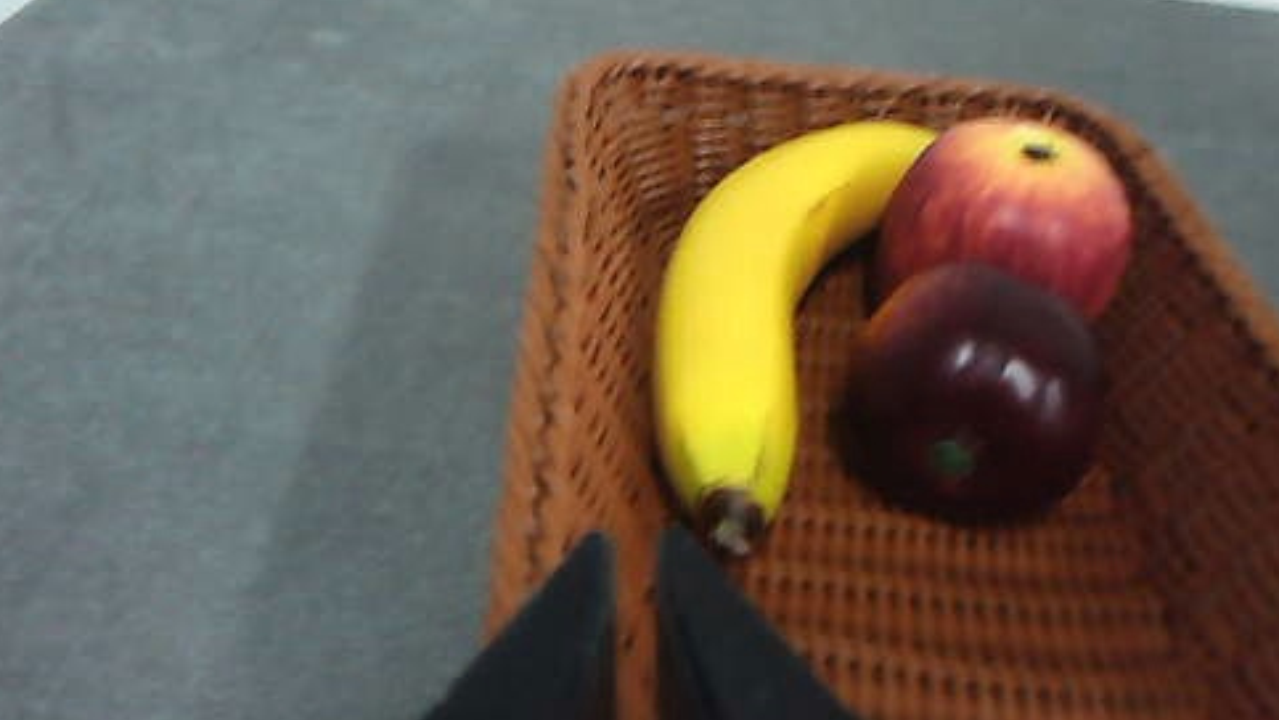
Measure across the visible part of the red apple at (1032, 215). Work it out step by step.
Real span: about 6.7 cm
Opposite edges: (892, 198), (1131, 228)
Apparent span = sqrt((1131 - 892)^2 + (228 - 198)^2) = 241 px
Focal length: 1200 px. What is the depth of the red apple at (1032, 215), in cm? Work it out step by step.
Distance from the camera = focal length * real span / apparent span = 1200 * 6.7 / 241 = 33.4 cm
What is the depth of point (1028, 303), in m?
0.297
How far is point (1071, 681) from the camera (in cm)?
27.3
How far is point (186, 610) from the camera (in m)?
0.275
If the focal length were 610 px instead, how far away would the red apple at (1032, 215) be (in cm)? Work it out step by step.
Distance from the camera = focal length * real span / apparent span = 610 * 6.7 / 241 = 17.0 cm
